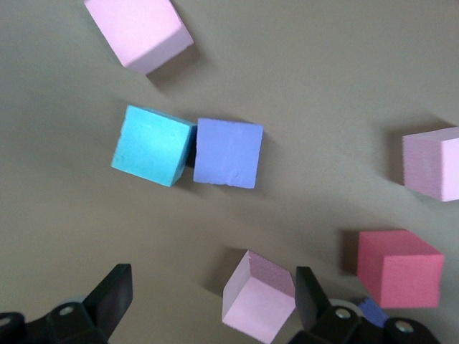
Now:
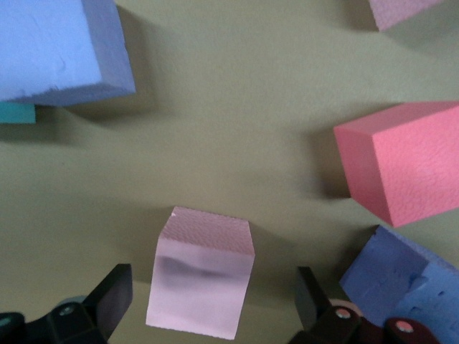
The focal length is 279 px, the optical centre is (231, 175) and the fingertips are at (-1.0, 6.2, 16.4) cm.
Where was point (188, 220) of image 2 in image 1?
[259, 264]
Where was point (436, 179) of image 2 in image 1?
[412, 289]
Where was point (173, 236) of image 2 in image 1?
[256, 276]
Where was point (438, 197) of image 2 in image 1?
[410, 299]
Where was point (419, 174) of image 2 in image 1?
[403, 284]
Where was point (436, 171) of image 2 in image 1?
[413, 285]
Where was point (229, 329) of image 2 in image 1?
[268, 337]
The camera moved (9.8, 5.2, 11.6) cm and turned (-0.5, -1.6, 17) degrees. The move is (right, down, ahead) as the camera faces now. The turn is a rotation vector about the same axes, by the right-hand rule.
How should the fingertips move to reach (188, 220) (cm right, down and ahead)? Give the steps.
Same point in image 1: (259, 264)
Lens distortion: small
Without the rotation = (259, 264) rotated by (0.5, 1.6, -17) degrees = (291, 249)
Shift in x = 291 - 188 = 103 px
Pixels from centre = 291 - 231 = 60 px
Depth = (focal length × move right - pixels from centre × move ahead) / shift = (279 × 9.8 - 60 × 11.6) / 103 = (2734.2 - 696) / 103 = 2038.2 / 103 = 19.8 cm
Right of the camera = (x - centre x) × depth / focal length = (188 - 231) × 19.8 / 279 = -3.1 cm
Down from the camera = (y - centre y) × depth / focal length = (220 - 175) × 19.8 / 279 = 3.2 cm
From the fingertips = (right, down, depth) - fingertips = (-3.1, 3.2, 19.8) - (-1.0, 6.2, 16.4) = (-2.1, -3.0, 3.4) cm
Between the fingers? no
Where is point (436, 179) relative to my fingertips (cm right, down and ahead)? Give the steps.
Same point in image 1: (412, 289)
Lens distortion: small
Without the rotation = (412, 289) rotated by (0.5, 1.6, -17) degrees = (448, 229)
Shift in y = 229 - 179 = 50 px
Pixels from centre = 229 - 175 = 54 px
Depth = (focal length × move down - pixels from centre × move ahead) / shift = (279 × 5.2 - 54 × 11.6) / 50 = (1450.8 - 626.4) / 50 = 824.4 / 50 = 16.5 cm
Right of the camera ≈ 12.3 cm
Down from the camera ≈ 0.3 cm
From the fingertips = (right, down, depth) - fingertips = (12.3, 0.3, 16.5) - (-1.0, 6.2, 16.4) = (13.3, -5.9, 0.1) cm
Between the fingers? no
